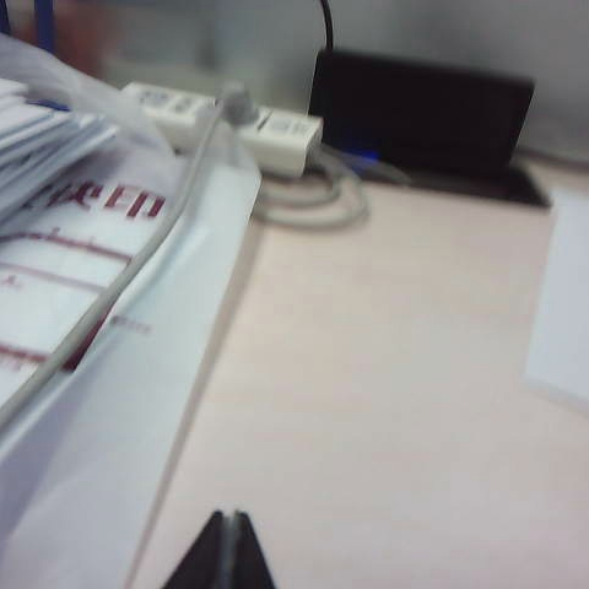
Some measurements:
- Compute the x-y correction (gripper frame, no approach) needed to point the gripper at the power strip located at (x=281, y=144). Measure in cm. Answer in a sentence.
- In the gripper's frame, pointing the fingers straight at the power strip located at (x=281, y=144) calls for a shift of 0.3 centimeters right and 3.8 centimeters down.
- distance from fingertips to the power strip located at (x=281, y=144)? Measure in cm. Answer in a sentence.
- The power strip located at (x=281, y=144) sits 42.0 centimeters from the gripper's fingertips.
